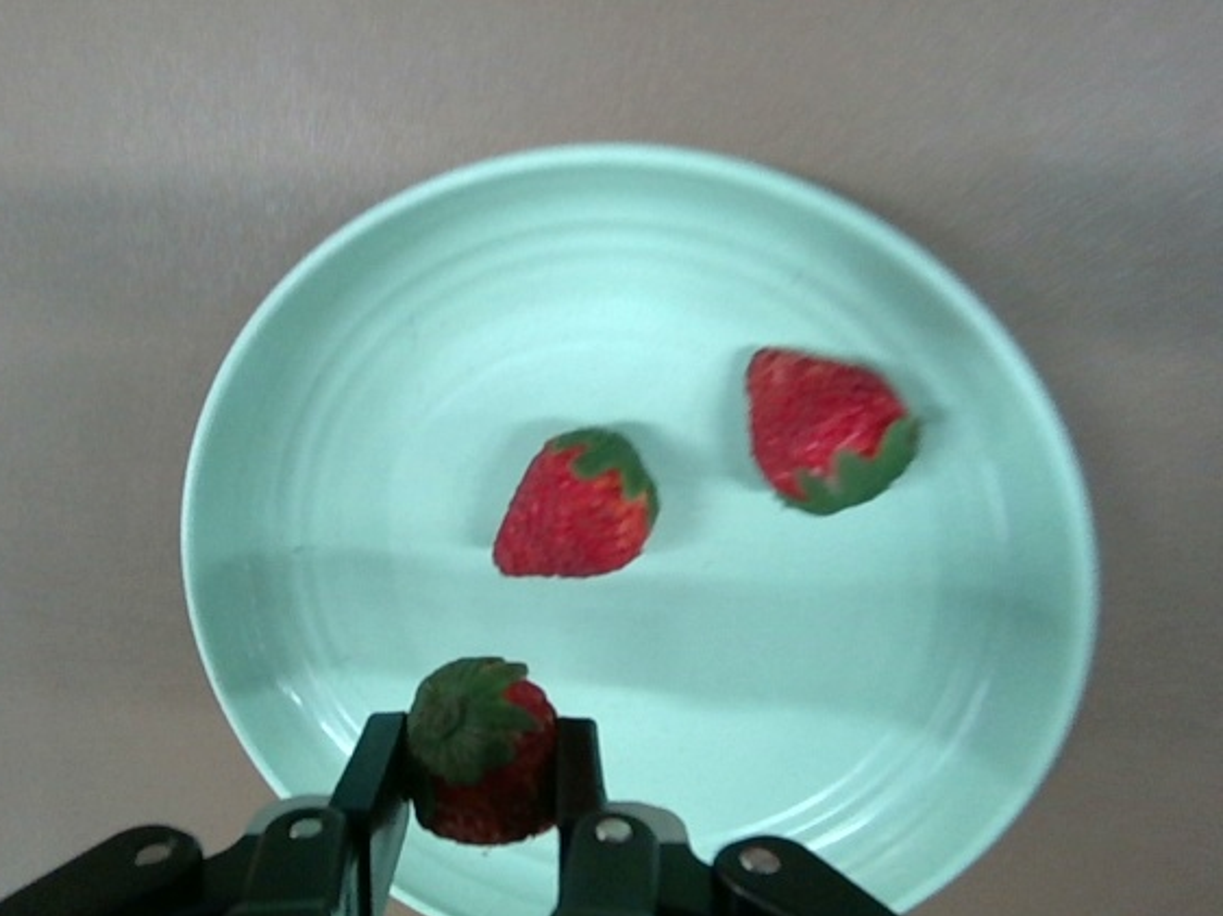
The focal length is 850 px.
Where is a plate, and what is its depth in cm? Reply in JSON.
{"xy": [854, 684], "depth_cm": 20.0}
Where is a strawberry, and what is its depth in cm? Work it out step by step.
Position in the image: (582, 512)
Edges: (510, 502), (658, 502)
Size in pixels = 658 - 510 = 148 px
Physical size ≈ 3.1 cm
Depth = focal length × physical size / size in pixels = 850 × 3.1 / 148 = 17.8 cm
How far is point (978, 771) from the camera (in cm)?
18.4
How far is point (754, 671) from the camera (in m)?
0.206
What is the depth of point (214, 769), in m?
0.257
